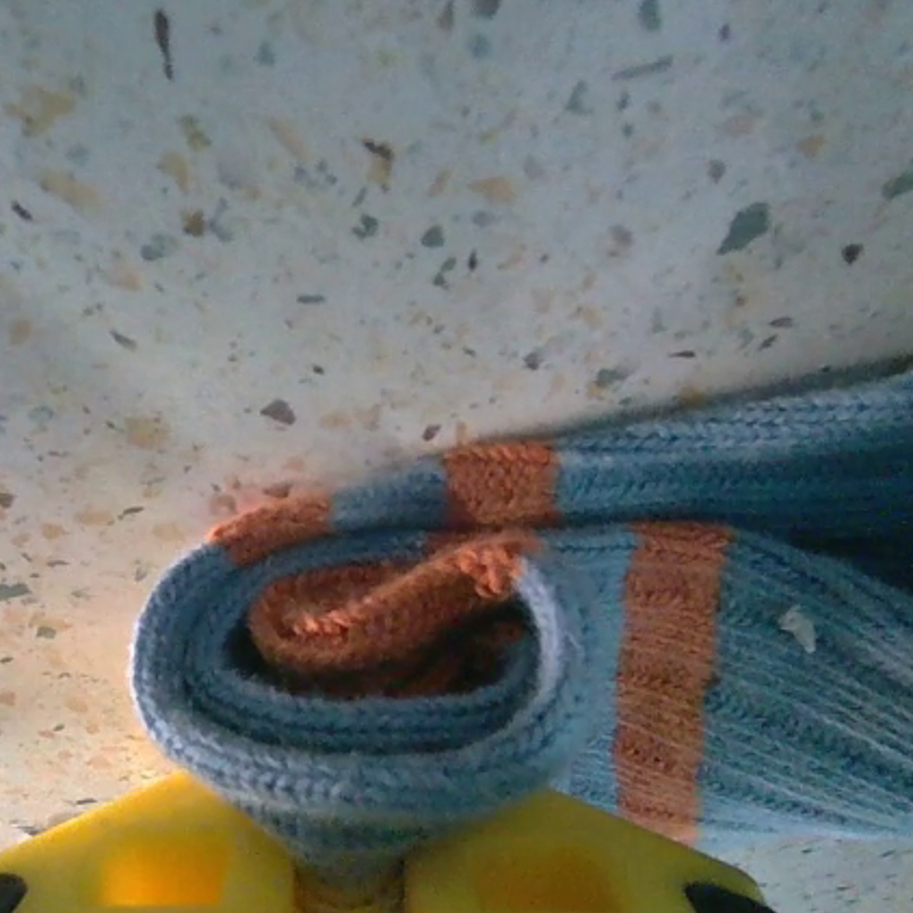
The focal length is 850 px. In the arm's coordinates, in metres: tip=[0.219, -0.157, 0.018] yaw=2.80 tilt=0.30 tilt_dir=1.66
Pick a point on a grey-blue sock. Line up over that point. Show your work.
Grey-blue sock: at (773, 611)
Going straight down, the gripper lands at: (351, 788)
Gap right in the image ≈ 0.041 m
Gap up in the image ≈ 0.024 m
Image right, in the arm's axes = (cos(yaw), sin(yaw)) = (cos(2.80), sin(2.80)) = (-0.942, 0.335)
Image up, in the arm's axes = (-sin(yaw), cos(yaw)) = (-0.335, -0.942)
Move = gap right × image right + gap up × image up = 0.041 × (-0.942, 0.335) + 0.024 × (-0.335, -0.942) = (-0.047, -0.009) m
New position = tip + move = (0.219, -0.157) + (-0.047, -0.009) = (0.172, -0.166) m
Distance to move = √((-0.047)² + (-0.009)²) = 0.048 m
Lined up before moving (within 0.02 m)? 0.048 ≥ 0.02, so no
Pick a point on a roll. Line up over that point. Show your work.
Roll: at (362, 676)
Going straight down, the gripper lands at: (351, 788)
Gap right in the image ≈ 0.001 m
Gap up in the image ≈ 0.022 m
Image right, in the arm's axes = (cos(yaw), sin(yaw)) = (cos(2.80), sin(2.80)) = (-0.942, 0.335)
Image up, in the arm's axes = (-sin(yaw), cos(yaw)) = (-0.335, -0.942)
Move = gap right × image right + gap up × image up = 0.001 × (-0.942, 0.335) + 0.022 × (-0.335, -0.942) = (-0.008, -0.020) m
New position = tip + move = (0.219, -0.157) + (-0.008, -0.020) = (0.211, -0.177) m
Distance to move = √((-0.008)² + (-0.020)²) = 0.022 m
Lined up before moving (within 0.02 m)? 0.022 ≥ 0.02, so no
